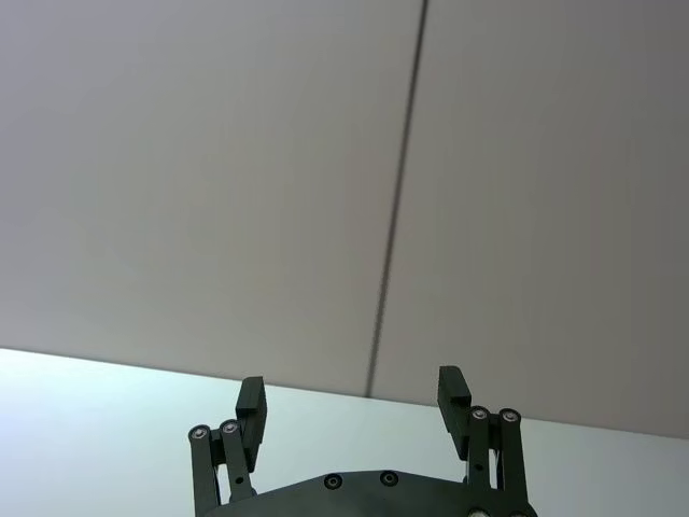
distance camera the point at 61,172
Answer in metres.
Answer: Somewhere near 0.414 m.
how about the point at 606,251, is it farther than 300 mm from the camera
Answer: Yes.
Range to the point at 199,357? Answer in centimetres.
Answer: The point at 199,357 sits about 46.9 cm away.
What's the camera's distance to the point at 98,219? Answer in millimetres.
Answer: Roughly 426 mm.
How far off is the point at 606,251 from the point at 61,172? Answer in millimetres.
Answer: That's roughly 521 mm.
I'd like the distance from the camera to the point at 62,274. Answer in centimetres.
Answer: 45.3 cm from the camera.
